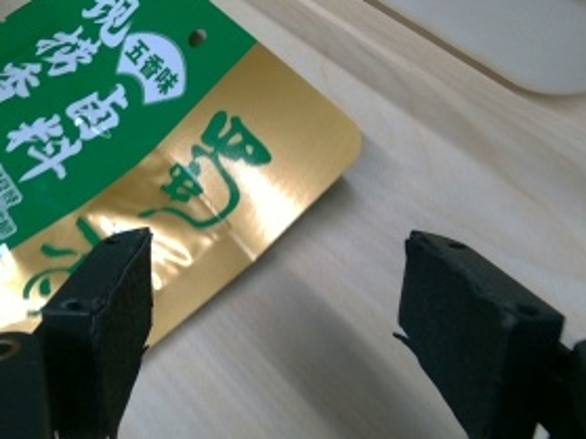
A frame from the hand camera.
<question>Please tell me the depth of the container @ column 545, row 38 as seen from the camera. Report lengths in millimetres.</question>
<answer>Depth: 139 millimetres.</answer>
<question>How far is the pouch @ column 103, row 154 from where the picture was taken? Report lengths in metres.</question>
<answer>Roughly 0.164 metres from the viewpoint.</answer>
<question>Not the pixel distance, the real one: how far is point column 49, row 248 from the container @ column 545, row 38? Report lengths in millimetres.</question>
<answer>It's about 167 millimetres.</answer>
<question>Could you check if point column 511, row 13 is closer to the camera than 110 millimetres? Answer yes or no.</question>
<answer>No</answer>
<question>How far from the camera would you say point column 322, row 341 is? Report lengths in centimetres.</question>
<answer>I'd say 14.3 centimetres.</answer>
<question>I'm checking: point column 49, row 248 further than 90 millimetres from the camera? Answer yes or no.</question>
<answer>Yes</answer>
